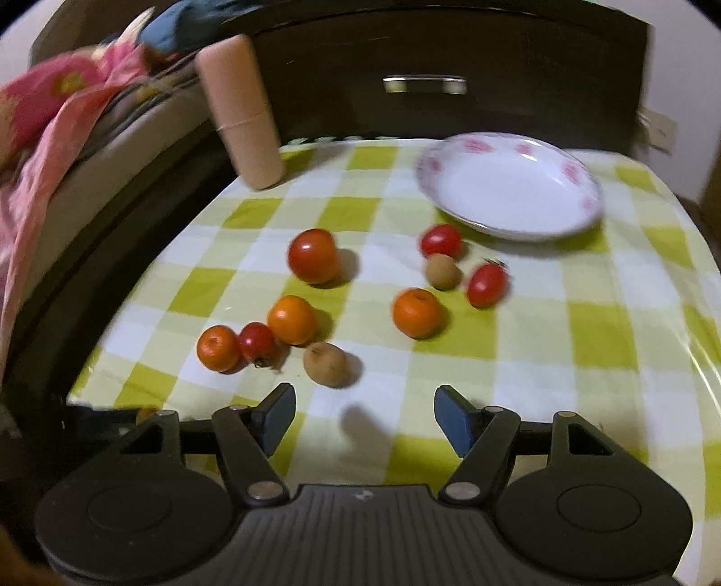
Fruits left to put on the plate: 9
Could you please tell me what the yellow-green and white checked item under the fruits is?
A checked tablecloth
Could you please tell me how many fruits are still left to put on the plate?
There are 9 fruits left to put on the plate.
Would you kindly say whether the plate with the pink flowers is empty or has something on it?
The plate is empty.
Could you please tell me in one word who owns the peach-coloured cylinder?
Unknown
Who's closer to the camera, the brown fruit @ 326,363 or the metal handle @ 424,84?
the brown fruit
